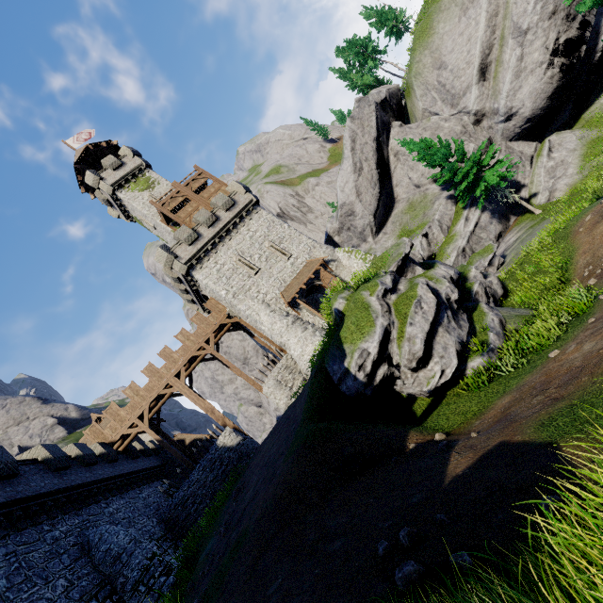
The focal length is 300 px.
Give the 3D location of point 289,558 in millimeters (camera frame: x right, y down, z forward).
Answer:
(-244, 5316, 6242)

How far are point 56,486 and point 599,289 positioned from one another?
26.4m

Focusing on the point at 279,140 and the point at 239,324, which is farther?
the point at 279,140

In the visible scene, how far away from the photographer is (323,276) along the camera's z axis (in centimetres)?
2722

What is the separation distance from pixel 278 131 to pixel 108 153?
49800mm

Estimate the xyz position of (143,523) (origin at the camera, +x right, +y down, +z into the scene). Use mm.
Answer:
(-10379, 14592, 19828)

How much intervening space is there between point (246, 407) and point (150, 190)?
172 ft

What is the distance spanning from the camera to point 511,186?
1139 inches

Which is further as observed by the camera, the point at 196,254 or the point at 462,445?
the point at 196,254

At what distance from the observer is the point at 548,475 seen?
415 cm

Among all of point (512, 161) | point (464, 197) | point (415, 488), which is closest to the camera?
point (415, 488)

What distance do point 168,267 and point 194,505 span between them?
19.2 metres

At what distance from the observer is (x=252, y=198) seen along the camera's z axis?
100 feet

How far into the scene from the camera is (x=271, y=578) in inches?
237

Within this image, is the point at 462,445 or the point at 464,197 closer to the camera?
the point at 462,445

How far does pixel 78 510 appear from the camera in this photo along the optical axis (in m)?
16.5

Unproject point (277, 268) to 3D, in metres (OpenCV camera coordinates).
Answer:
(-2.23, -3.02, 28.00)

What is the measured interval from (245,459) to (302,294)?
14.1m

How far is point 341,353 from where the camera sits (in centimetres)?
1148

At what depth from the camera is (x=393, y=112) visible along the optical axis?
36.0 metres

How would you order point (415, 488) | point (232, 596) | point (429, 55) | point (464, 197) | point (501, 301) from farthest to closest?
point (429, 55) → point (464, 197) → point (501, 301) → point (232, 596) → point (415, 488)

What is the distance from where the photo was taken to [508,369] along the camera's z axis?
403 inches

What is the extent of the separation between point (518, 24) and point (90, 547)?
47489mm
